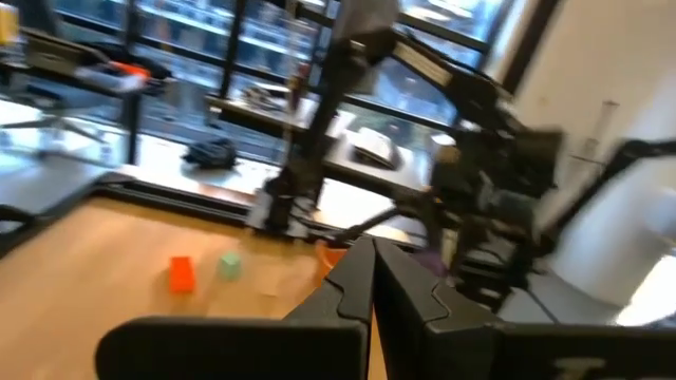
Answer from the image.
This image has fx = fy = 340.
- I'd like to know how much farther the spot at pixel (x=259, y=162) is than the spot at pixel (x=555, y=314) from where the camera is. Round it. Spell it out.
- Three feet.
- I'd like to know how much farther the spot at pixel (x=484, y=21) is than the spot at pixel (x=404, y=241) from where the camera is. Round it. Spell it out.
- Eight feet.
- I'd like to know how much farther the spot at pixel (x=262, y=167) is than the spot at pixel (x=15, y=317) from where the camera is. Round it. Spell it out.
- Ten feet.
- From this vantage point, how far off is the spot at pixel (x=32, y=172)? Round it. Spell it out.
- Seven feet.
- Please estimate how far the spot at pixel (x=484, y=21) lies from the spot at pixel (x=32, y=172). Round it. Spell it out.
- Thirteen feet.
